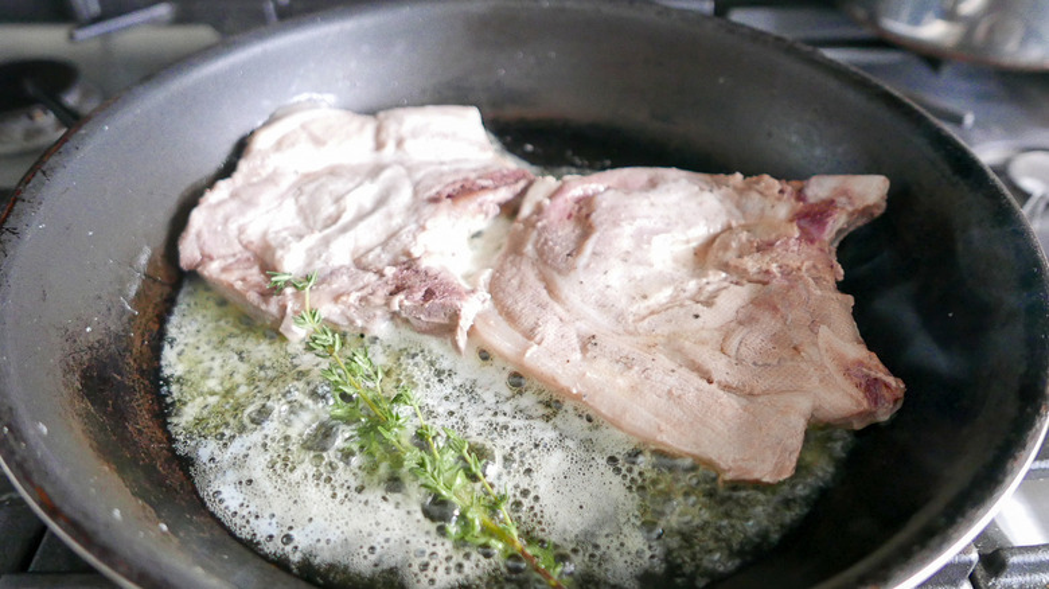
> Planning a pinch grasp: is the green herb near [417, 444] narrower than the 1 cm finger gap? (yes/no)
no
> Estimate the camera's range to the pink meat near [694, 309]. Report lengths in cm.
about 28.1 cm
